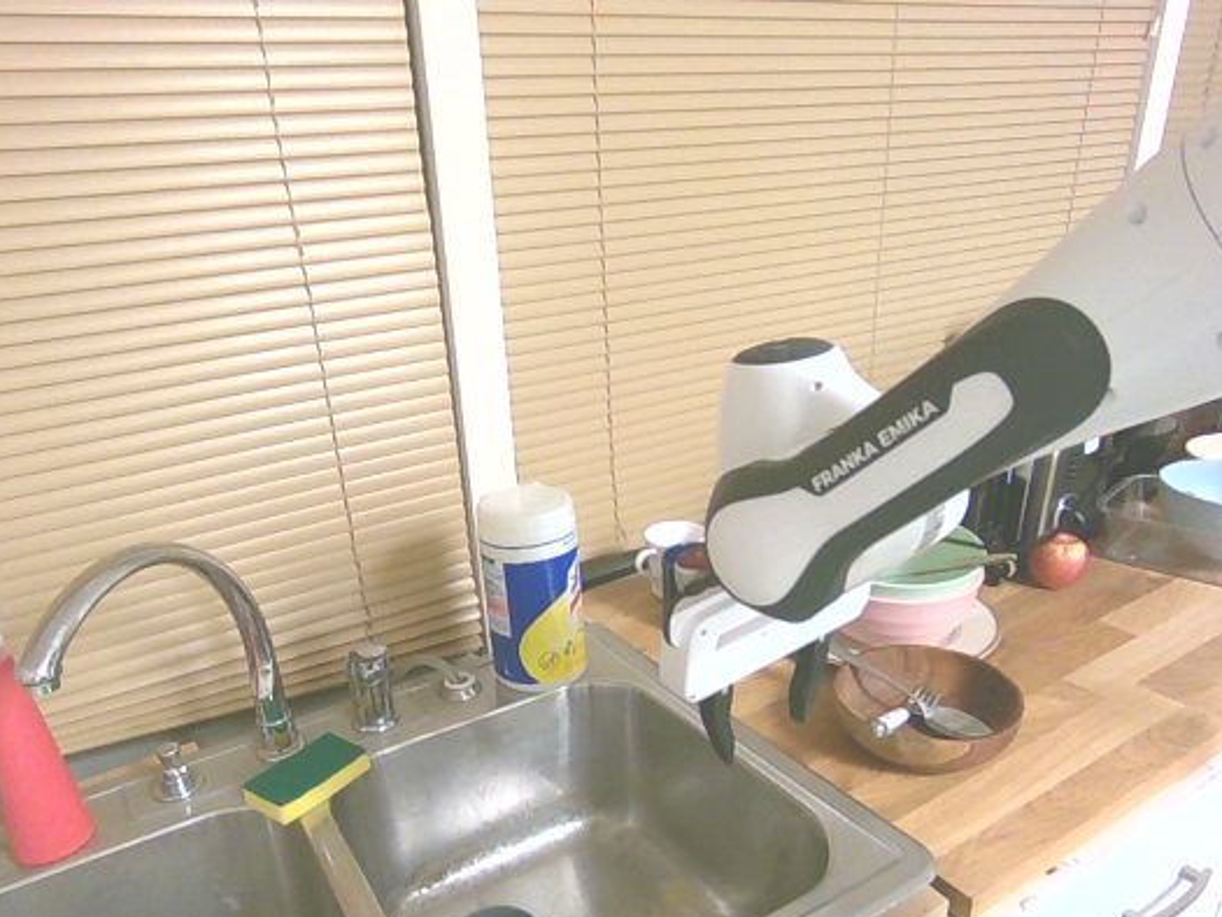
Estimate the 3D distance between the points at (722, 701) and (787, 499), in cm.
26.6
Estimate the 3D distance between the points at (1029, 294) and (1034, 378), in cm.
4.0
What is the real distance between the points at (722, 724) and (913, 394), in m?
0.37
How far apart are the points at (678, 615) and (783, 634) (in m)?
0.10
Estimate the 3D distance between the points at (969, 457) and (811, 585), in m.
0.12
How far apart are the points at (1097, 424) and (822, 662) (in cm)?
40.6
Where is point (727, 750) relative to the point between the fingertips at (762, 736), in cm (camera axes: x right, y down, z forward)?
-3.8, 0.4, -3.9
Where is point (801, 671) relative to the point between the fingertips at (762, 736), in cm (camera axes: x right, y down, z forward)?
3.1, -5.8, -1.1
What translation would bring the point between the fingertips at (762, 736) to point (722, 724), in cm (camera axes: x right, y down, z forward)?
-4.5, -2.0, -5.6
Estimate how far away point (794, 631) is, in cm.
73.3
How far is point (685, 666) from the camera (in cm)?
68.3
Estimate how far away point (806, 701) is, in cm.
79.9
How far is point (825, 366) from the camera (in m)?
0.60
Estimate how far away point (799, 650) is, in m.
0.78
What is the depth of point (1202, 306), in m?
0.37
